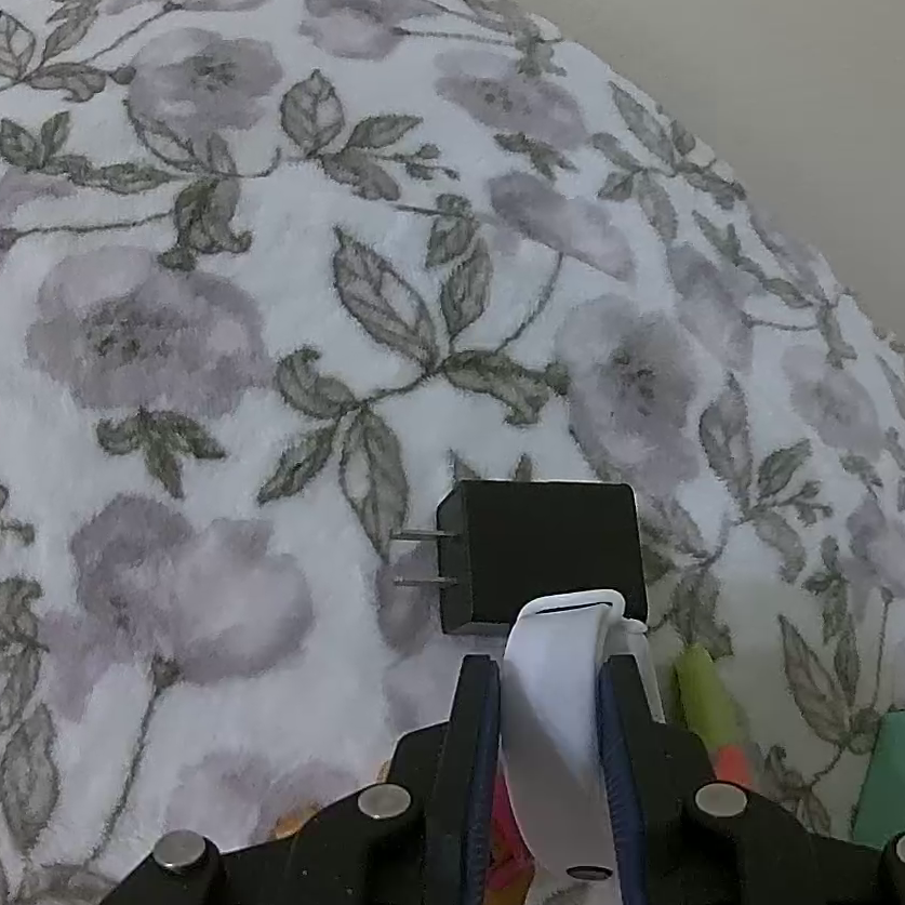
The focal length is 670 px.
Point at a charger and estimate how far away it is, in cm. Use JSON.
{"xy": [540, 554], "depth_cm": 17.3}
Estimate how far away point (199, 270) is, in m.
0.175
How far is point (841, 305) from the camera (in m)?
0.343
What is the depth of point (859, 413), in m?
0.316
